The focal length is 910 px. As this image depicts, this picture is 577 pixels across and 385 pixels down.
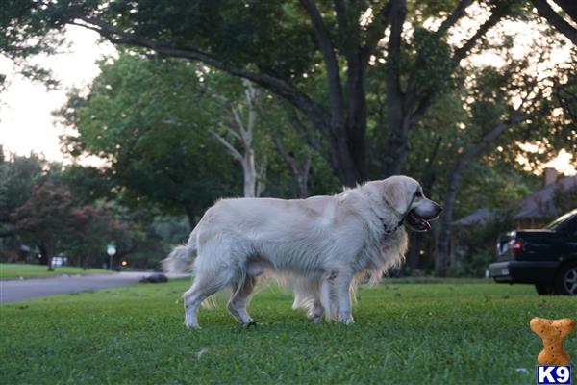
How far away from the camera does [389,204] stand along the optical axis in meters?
9.55

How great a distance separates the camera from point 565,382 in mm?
4641

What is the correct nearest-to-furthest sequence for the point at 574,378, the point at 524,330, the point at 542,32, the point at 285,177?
the point at 574,378, the point at 524,330, the point at 542,32, the point at 285,177

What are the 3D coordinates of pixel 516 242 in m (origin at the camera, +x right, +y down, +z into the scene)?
(4.41, 0.96, 17.67)

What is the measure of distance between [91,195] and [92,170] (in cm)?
150

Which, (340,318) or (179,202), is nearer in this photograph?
(340,318)

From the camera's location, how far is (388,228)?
9.59 meters

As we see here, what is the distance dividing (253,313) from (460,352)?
5.74 meters

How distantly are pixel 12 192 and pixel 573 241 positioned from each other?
168 feet

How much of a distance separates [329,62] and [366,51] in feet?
3.84

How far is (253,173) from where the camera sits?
42.0 meters

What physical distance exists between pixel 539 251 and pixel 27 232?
1922 inches

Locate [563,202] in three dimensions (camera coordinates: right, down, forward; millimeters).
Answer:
(11169, 411, 37219)

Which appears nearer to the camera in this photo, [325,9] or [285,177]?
[325,9]

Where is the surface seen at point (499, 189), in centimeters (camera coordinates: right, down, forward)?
(1314, -21, 5697)

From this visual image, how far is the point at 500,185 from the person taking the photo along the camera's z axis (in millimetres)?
55969

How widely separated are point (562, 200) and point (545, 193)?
19893mm

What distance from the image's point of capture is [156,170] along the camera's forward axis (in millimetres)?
53719

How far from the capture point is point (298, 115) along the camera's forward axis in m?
35.5

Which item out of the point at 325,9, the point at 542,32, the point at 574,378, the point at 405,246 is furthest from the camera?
the point at 325,9

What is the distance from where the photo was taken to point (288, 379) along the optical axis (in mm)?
5492

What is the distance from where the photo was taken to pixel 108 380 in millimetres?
5641
